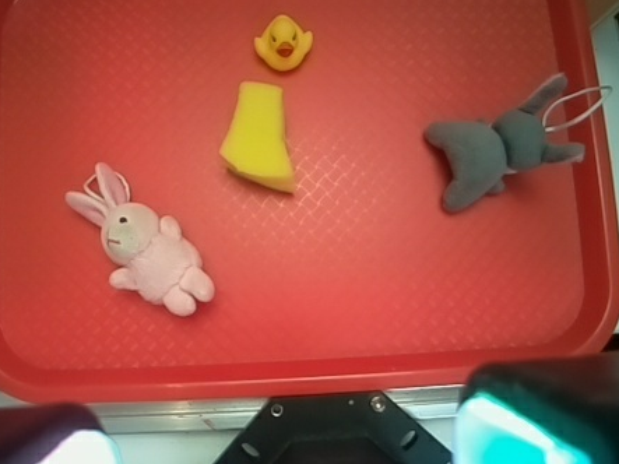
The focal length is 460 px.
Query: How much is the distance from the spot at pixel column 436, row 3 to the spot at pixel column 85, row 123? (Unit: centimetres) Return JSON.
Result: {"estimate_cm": 25.6}
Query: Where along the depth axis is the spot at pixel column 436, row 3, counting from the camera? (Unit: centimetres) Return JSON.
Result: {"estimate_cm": 33.1}
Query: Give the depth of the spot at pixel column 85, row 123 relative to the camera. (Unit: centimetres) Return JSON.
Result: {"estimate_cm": 30.7}
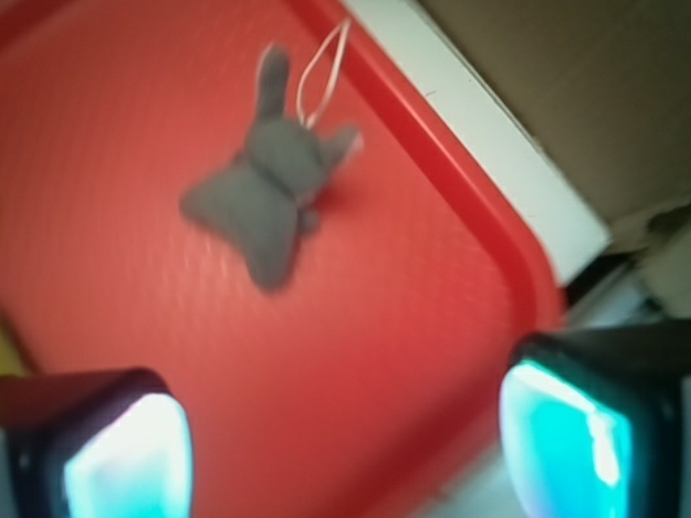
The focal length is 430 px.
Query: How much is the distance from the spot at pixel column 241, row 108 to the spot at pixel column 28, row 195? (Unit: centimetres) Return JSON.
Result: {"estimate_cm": 11.3}
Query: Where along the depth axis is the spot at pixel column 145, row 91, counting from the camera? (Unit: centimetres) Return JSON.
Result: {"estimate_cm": 21.3}
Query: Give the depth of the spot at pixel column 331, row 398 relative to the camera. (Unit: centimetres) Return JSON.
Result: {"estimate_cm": 20.1}
